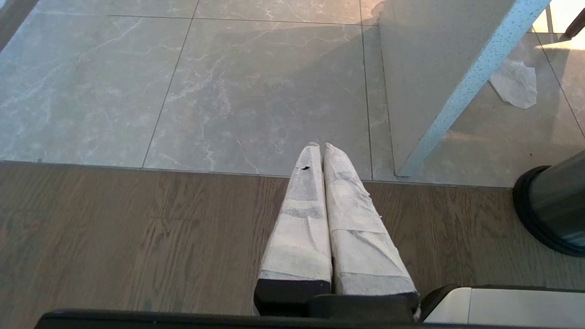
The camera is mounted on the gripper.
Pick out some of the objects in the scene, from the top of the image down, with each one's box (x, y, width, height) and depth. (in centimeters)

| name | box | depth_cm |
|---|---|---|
| crumpled white tissue | [489, 59, 48, 50] | 94.2 |
| metal trash can | [513, 151, 72, 106] | 69.0 |

